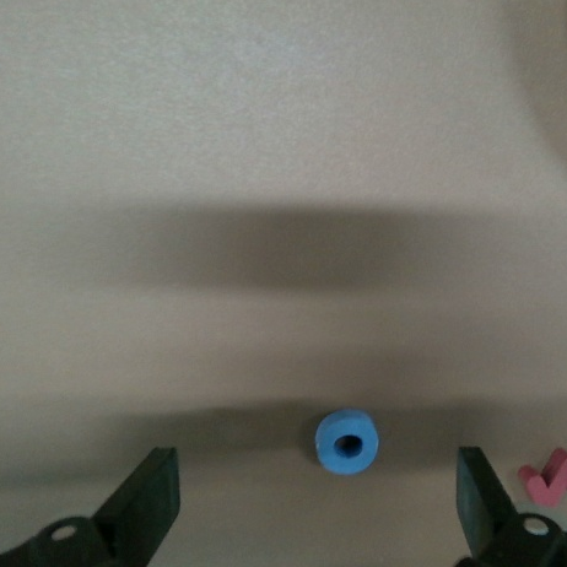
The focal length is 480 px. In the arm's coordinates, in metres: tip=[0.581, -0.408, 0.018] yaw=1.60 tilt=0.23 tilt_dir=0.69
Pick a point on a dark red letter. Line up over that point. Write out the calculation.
Dark red letter: at (552, 479)
Spot straight below the gripper: (313, 416)
Gap right in the picture ≈ 0.103 m
Gap up in the picture ≈ -0.038 m
Picture right, in the arm's axes = (cos(yaw), sin(yaw)) = (cos(1.60), sin(1.60)) = (-0.029, 1.000)
Picture up, in the arm's axes = (-sin(yaw), cos(yaw)) = (-1.000, -0.029)
Move = gap right * picture right + gap up * picture up = 0.103 * (-0.029, 1.000) + (-0.038) * (-1.000, -0.029) = (0.035, 0.104) m
New position = tip + move = (0.581, -0.408) + (0.035, 0.104) = (0.616, -0.304) m
Length of the move = sqrt(0.035^2 + 0.104^2) = 0.110 m
Lined up to begin with (within 0.02 m)? 0.110 >= 0.02, so no
